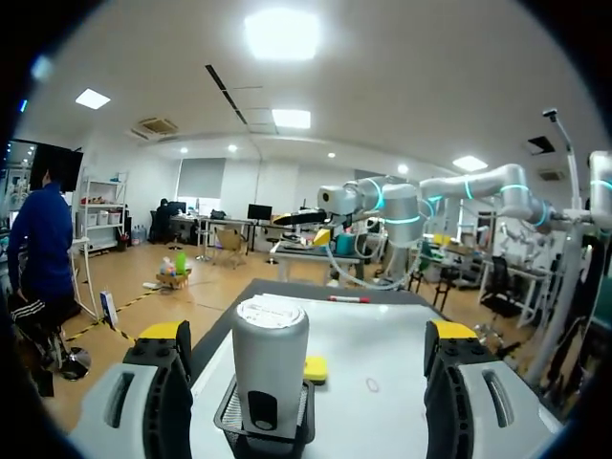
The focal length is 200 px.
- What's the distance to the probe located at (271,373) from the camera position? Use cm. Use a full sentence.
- The distance from the camera to the probe located at (271,373) is 10.0 cm.
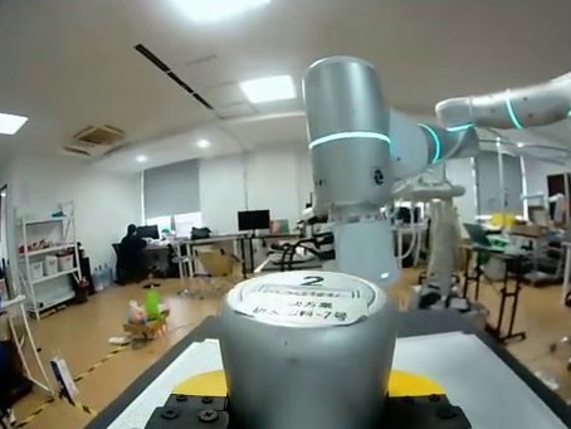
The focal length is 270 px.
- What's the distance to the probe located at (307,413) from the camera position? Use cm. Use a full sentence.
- The distance from the camera to the probe located at (307,413) is 5.8 cm.
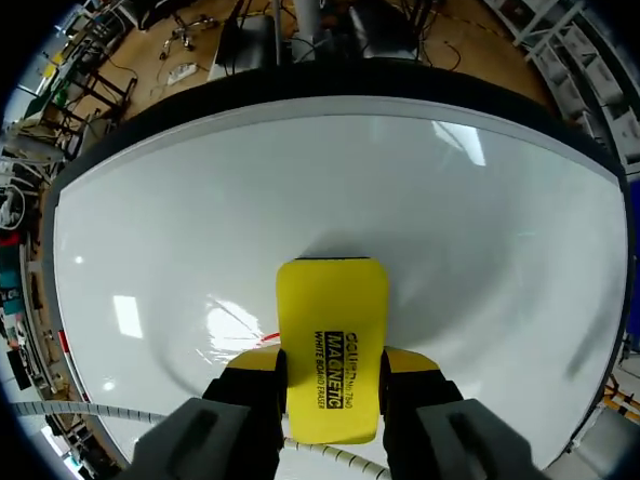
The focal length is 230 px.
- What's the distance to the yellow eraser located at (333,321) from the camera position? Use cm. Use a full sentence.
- The distance from the camera to the yellow eraser located at (333,321) is 9.4 cm.
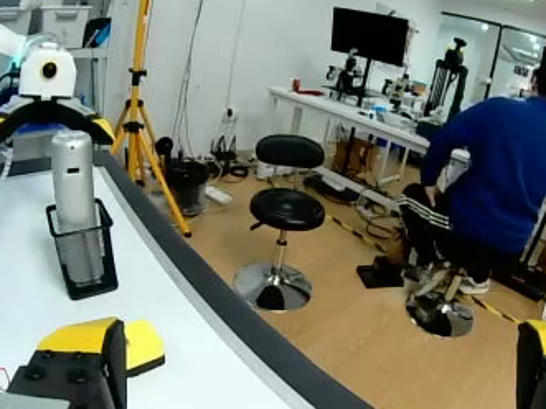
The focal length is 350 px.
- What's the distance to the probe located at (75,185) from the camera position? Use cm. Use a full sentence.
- The distance from the camera to the probe located at (75,185) is 34.5 cm.
